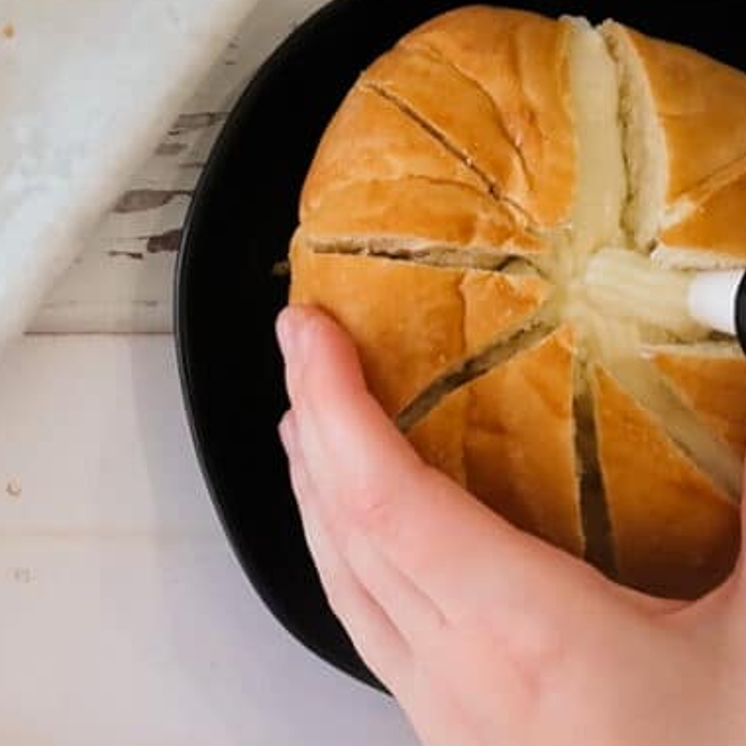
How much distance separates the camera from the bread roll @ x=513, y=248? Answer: Approx. 490 millimetres
